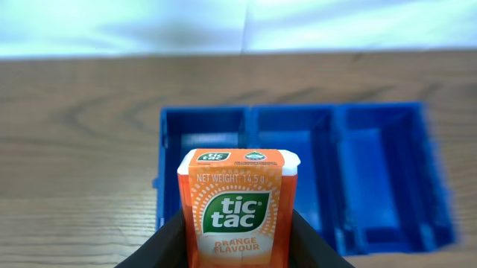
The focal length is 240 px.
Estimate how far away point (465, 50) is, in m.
0.408
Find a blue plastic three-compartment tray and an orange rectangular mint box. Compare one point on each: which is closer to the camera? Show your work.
Blue plastic three-compartment tray: at (371, 197), depth: about 32.0 cm
Orange rectangular mint box: at (237, 182), depth: about 6.9 cm
Depths: 6.9 < 32.0
Answer: orange rectangular mint box
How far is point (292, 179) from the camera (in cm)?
7.0
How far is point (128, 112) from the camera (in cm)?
34.1
